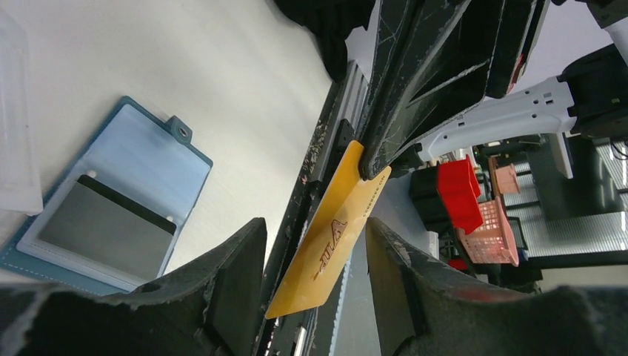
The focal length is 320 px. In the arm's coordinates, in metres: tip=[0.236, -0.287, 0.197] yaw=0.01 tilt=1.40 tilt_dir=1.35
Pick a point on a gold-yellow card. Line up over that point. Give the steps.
Gold-yellow card: at (352, 194)
Going straight down, the gripper lands at: (314, 219)
Offset right in the image ≈ 0.007 m
Offset up in the image ≈ 0.010 m
Image right, in the arm's axes = (cos(yaw), sin(yaw)) = (cos(0.01), sin(0.01)) = (1.000, 0.010)
Image up, in the arm's axes = (-sin(yaw), cos(yaw)) = (-0.010, 1.000)
Move = offset right · image right + offset up · image up = 0.007 · (1.000, 0.010) + 0.010 · (-0.010, 1.000) = (0.007, 0.010) m
Target = tip + move = (0.236, -0.287) + (0.007, 0.010) = (0.243, -0.277) m
Distance to move = √(0.007² + 0.010²) = 0.012 m
Already lined up (within 0.02 m)? 0.012 < 0.02, so yes
